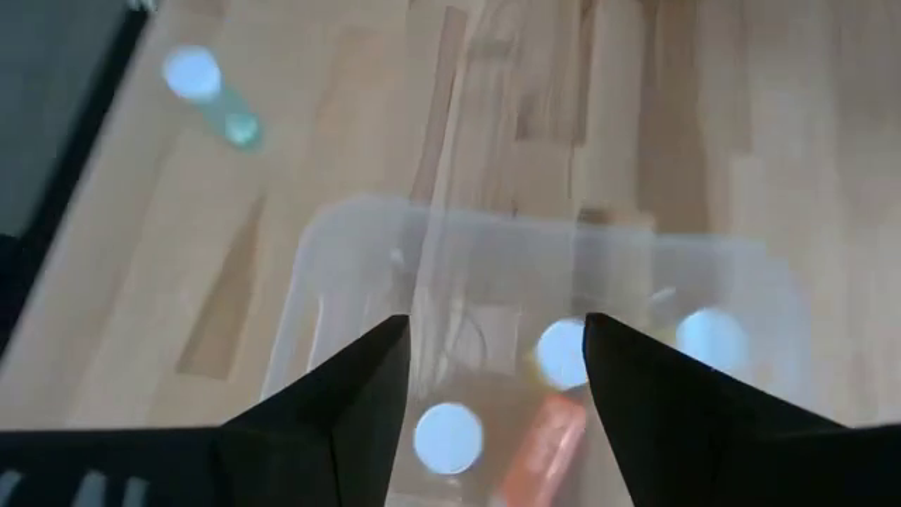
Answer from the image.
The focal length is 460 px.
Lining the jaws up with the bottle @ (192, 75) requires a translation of 150 millimeters to the left and 59 millimeters up.
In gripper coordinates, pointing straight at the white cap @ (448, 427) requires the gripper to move down.
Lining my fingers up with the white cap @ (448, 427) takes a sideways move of 15 millimeters to the left.
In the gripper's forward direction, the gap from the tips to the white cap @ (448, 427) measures 46 millimeters.
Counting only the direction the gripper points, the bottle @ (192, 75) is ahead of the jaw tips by 156 millimeters.
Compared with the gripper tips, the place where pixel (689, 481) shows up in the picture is lower.
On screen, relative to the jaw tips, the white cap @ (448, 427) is lower.
